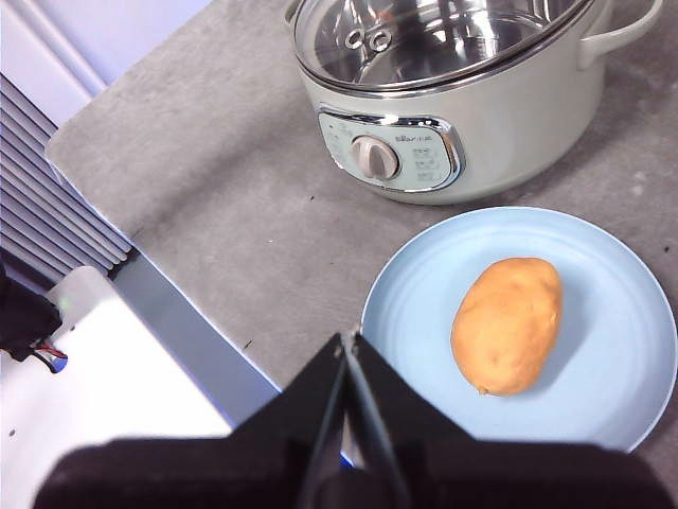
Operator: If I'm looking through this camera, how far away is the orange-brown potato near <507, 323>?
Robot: around 28.7 centimeters
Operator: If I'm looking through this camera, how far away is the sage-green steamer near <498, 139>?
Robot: around 33.7 centimeters
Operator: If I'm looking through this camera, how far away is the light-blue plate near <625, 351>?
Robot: around 31.0 centimeters
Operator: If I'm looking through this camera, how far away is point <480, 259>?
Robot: around 37.6 centimeters
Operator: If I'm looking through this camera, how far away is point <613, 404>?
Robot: around 29.6 centimeters
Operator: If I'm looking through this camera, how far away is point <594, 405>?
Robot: around 30.0 centimeters
